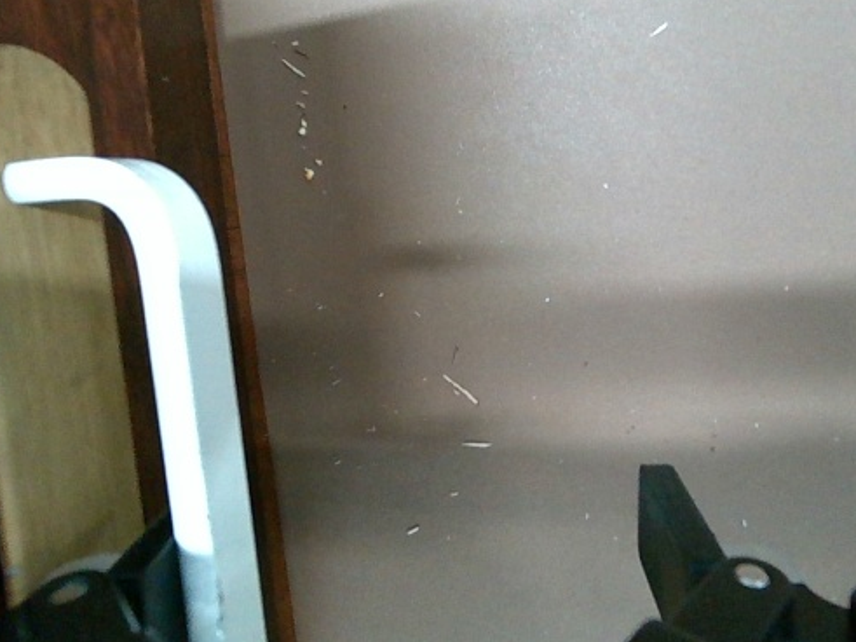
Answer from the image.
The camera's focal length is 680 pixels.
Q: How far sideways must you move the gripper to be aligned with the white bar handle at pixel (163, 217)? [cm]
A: 4.3 left
